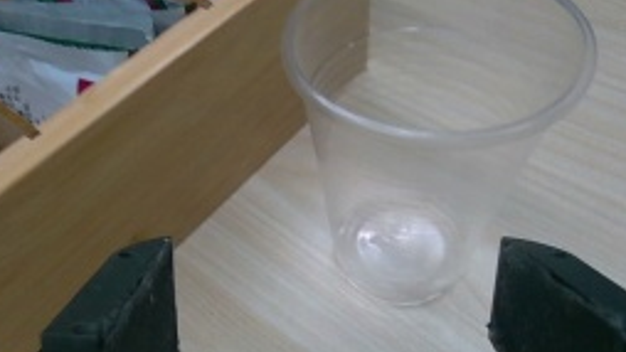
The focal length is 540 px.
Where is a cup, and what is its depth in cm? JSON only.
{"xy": [439, 48], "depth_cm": 16.4}
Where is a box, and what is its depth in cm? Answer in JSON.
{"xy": [102, 180], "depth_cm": 16.2}
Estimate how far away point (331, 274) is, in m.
0.200
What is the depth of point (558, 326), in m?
0.079
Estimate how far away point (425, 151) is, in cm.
11.1
